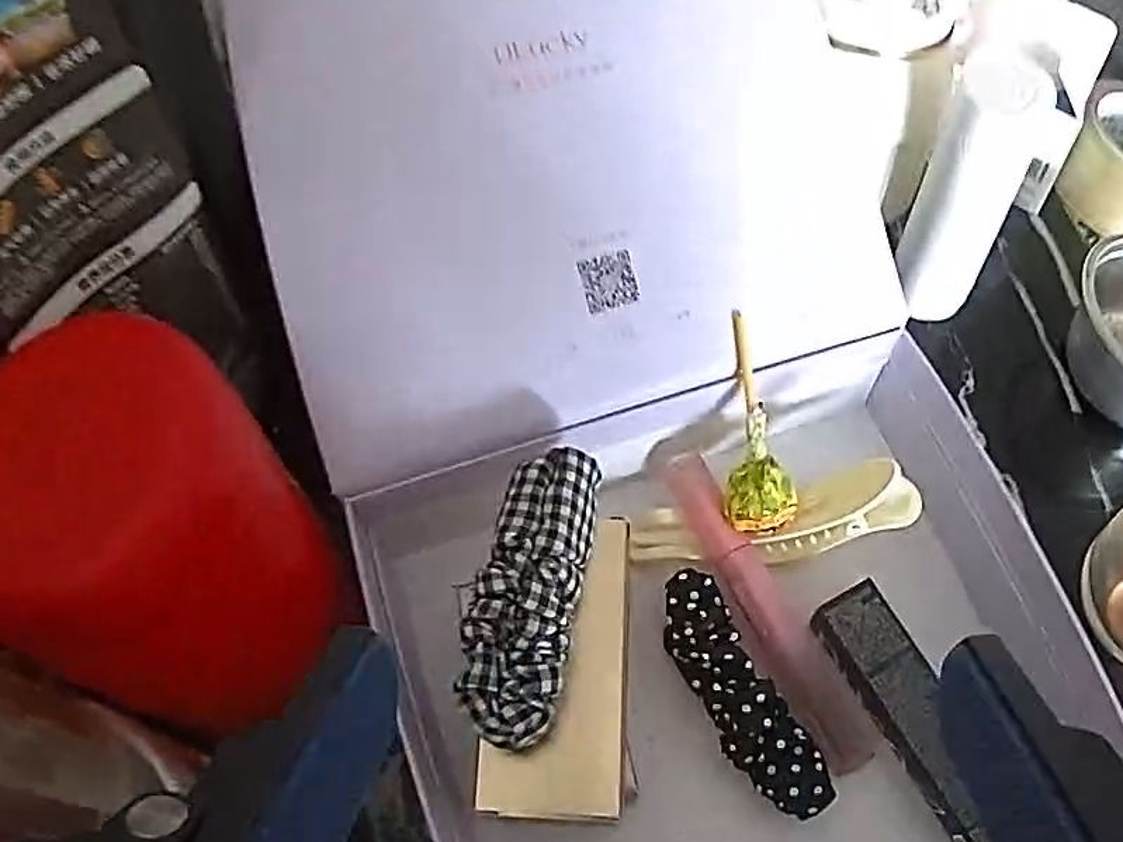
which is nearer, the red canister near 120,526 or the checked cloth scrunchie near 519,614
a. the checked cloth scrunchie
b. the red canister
b

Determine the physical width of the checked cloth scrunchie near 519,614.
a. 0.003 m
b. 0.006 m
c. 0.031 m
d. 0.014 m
c

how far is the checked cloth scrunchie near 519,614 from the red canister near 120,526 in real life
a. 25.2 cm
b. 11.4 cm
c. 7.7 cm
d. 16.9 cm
b

